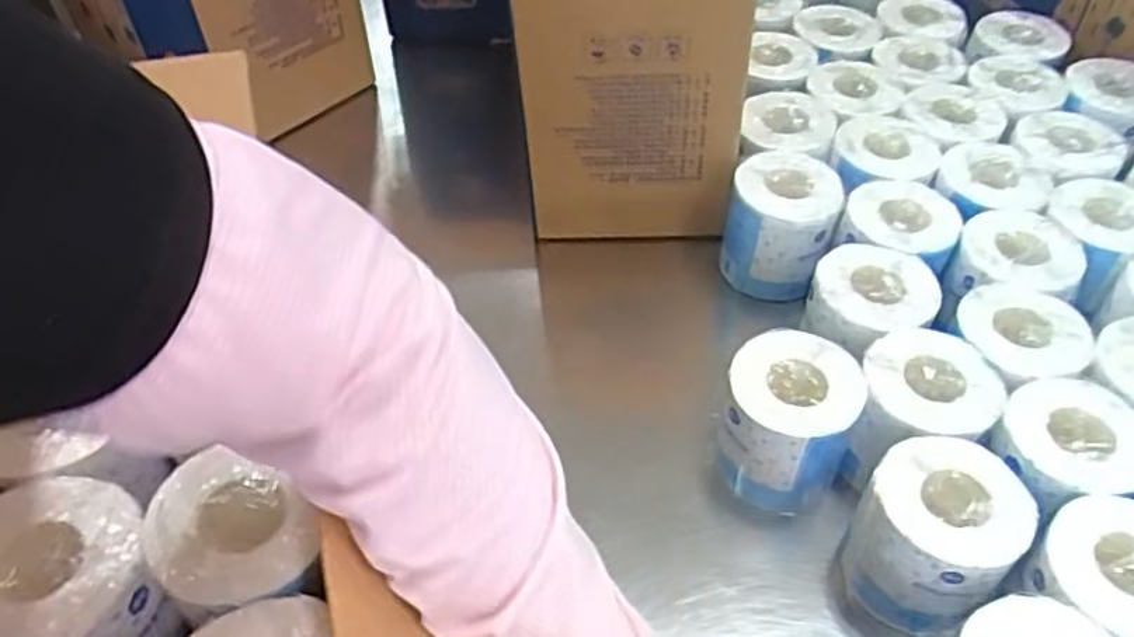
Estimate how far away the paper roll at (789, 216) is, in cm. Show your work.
Endpoints: (782, 151), (782, 301)
Real span ≈ 14.5 cm
Span in pixels = 301 − 151 = 150 px
Focal length ≈ 840 px
Distance from the camera = focal length × real span ÷ span in pixels = 840 × 14.5 ÷ 150 = 81.2 cm
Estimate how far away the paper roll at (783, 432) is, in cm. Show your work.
Endpoints: (792, 329), (792, 514)
Real span ≈ 14.6 cm
Span in pixels = 514 − 329 = 185 px
Distance from the camera = focal length × real span ÷ span in pixels = 840 × 14.6 ÷ 185 = 66.3 cm
